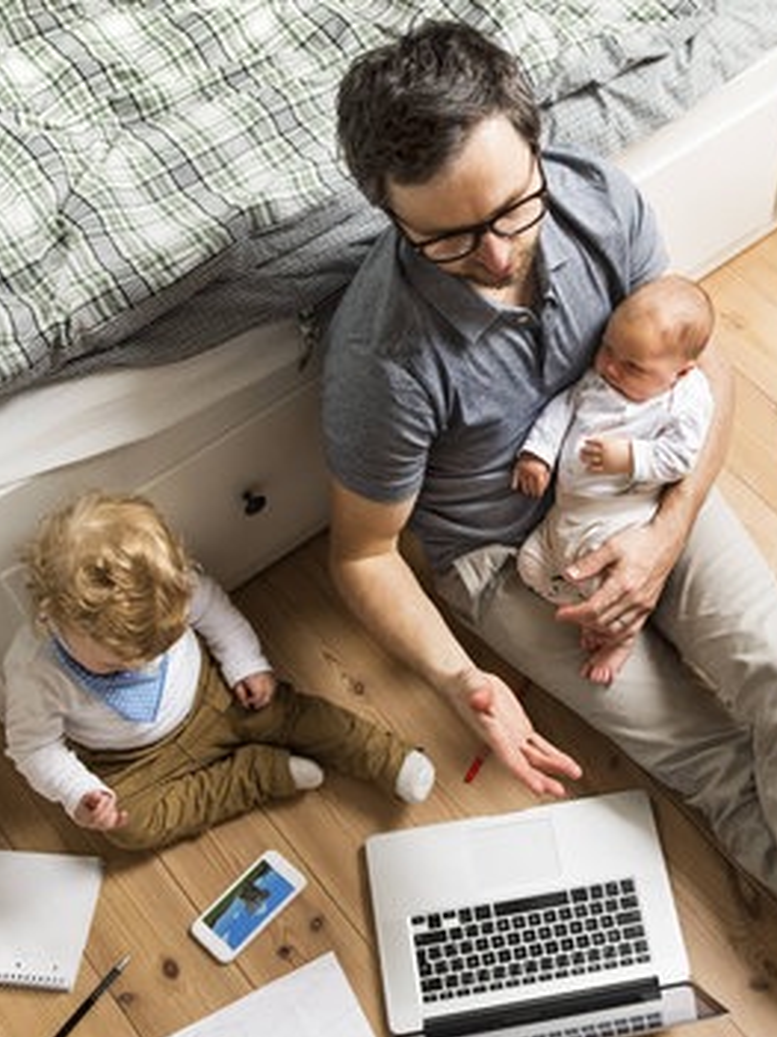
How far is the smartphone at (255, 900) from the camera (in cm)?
155.1
